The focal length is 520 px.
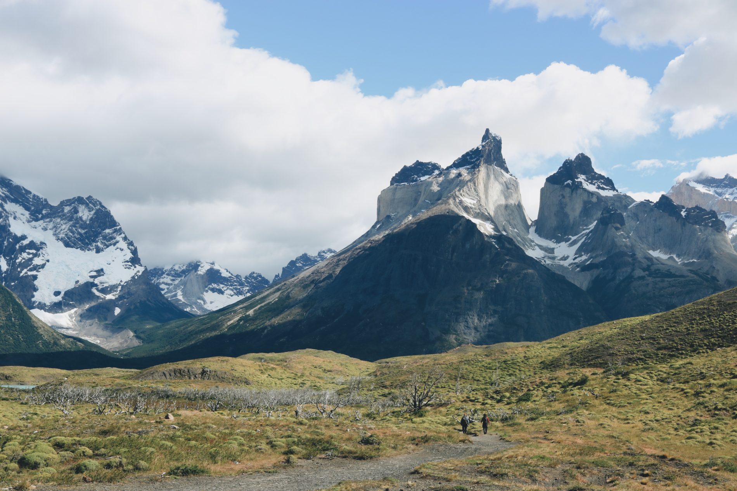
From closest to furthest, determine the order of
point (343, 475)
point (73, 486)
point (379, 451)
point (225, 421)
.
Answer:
point (73, 486), point (343, 475), point (379, 451), point (225, 421)

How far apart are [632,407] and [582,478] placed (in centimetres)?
3530

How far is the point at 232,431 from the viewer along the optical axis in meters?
45.6

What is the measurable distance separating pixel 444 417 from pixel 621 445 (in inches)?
1057

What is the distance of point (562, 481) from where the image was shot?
33.0 meters

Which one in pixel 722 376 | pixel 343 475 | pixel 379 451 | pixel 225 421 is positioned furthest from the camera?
pixel 722 376

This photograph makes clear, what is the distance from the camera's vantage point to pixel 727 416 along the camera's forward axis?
173ft

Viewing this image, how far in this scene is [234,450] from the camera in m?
39.1

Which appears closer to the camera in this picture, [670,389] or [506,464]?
[506,464]

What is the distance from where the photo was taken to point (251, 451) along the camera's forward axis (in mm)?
39844

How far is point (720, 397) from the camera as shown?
58875mm

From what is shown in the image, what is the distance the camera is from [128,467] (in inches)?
1296

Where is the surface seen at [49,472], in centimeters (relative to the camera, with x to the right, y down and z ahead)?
(-1883, 1341, 3083)

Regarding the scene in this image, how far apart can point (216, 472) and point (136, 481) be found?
16.4ft

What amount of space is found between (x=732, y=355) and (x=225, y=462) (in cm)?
7366

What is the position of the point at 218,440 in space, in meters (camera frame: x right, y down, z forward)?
(-11.99, 15.62, 41.91)

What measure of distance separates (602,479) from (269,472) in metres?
21.7

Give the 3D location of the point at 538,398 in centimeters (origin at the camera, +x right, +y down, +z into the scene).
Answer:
(2515, 2271, 7725)

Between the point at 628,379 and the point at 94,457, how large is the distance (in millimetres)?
71626

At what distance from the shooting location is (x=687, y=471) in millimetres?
35750

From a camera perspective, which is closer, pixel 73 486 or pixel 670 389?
pixel 73 486

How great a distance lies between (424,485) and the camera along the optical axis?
31.1 meters

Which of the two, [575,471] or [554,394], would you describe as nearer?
[575,471]
